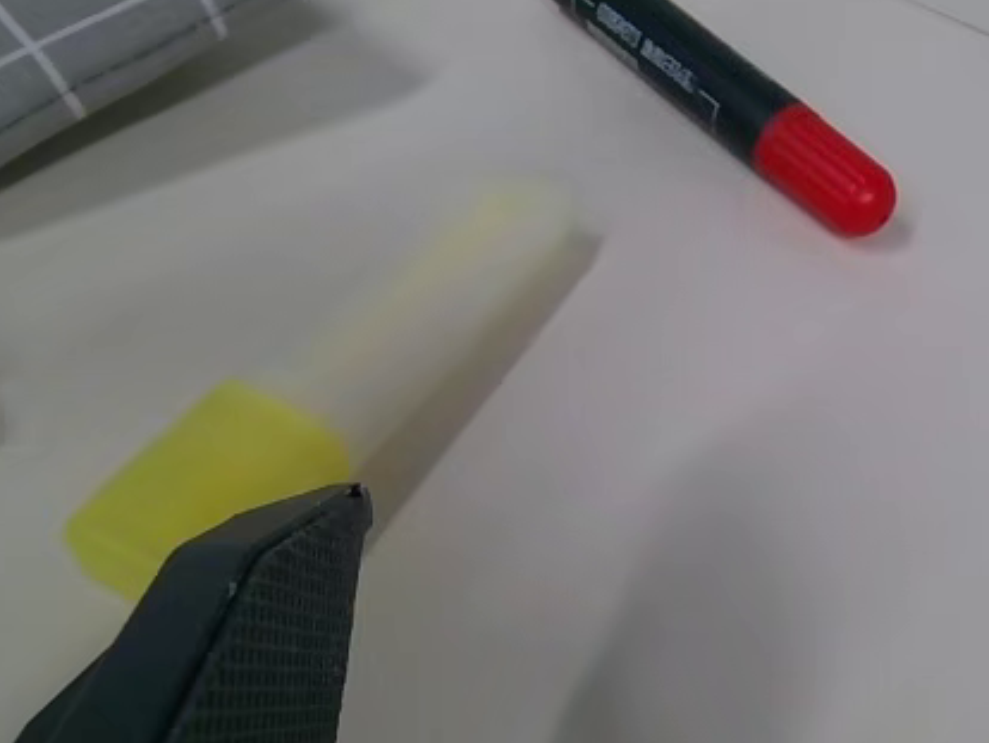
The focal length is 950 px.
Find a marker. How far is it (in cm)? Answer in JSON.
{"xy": [682, 60], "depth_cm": 22.6}
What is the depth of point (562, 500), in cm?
16.2
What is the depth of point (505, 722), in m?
0.137
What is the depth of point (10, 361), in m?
0.171
